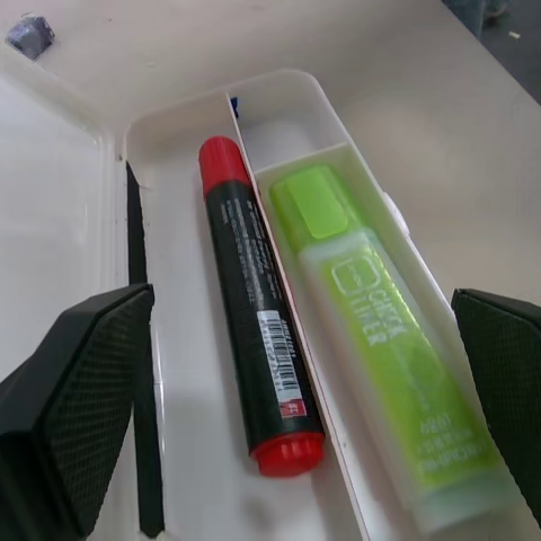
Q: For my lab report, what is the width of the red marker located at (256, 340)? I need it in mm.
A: 18 millimeters
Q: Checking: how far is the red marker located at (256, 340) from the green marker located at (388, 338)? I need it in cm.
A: 3.4 centimeters
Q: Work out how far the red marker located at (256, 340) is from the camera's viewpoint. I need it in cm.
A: 11.8 centimeters
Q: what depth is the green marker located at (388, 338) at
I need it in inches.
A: 4.4 inches
